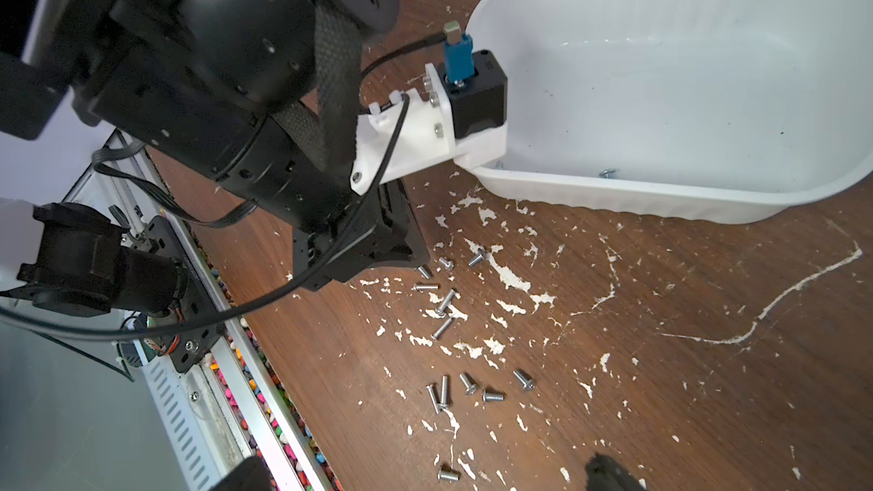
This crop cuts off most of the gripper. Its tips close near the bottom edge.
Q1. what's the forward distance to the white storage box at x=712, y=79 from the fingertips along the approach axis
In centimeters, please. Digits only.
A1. 24.0

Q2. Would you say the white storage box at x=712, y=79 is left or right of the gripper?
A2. right

